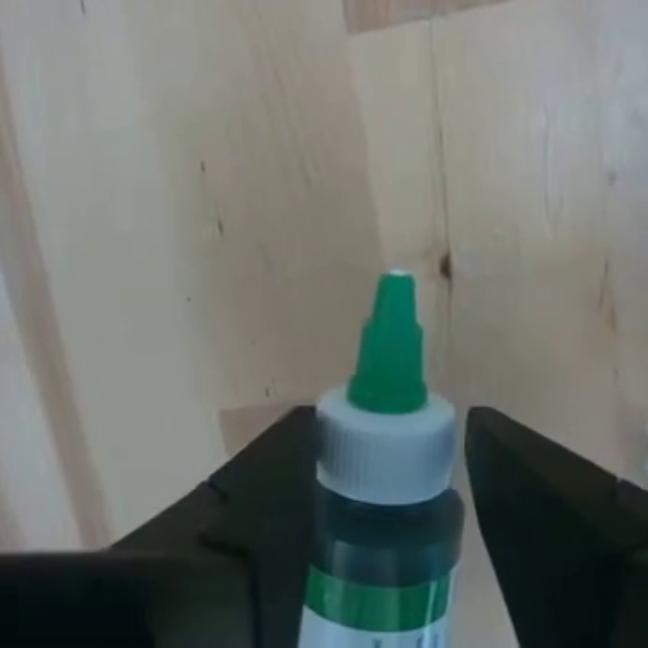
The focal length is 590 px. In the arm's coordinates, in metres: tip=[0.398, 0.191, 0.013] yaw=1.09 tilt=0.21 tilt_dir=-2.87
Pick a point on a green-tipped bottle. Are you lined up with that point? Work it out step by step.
Green-tipped bottle: at (389, 512)
Going straight down, the gripper lands at: (393, 427)
Error right in the image ≈ 0.001 m
Error up in the image ≈ -0.010 m
Image right, in the arm's axes = (cos(yaw), sin(yaw)) = (cos(1.09), sin(1.09)) = (0.462, 0.887)
Image up, in the arm's axes = (-sin(yaw), cos(yaw)) = (-0.887, 0.462)
Move = error right × image right + error up × image up = 0.001 × (0.462, 0.887) + (-0.010) × (-0.887, 0.462) = (0.009, -0.004) m
New position = tip + move = (0.398, 0.191) + (0.009, -0.004) = (0.407, 0.187) m
Length of the move = √(0.009² + (-0.004)²) = 0.010 m
Lined up (within 0.02 m)? 0.010 < 0.02, so yes
